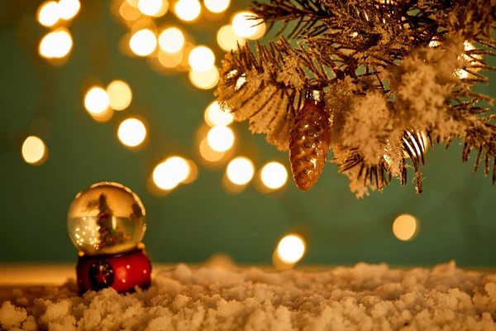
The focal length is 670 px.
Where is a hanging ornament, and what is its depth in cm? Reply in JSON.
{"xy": [309, 141], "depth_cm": 37.0}
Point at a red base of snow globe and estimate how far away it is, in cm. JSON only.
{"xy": [114, 271], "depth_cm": 41.8}
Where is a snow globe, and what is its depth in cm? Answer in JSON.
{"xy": [109, 238], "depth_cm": 42.1}
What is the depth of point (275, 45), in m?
0.394
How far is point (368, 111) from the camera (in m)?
0.334
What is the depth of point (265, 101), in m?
0.394
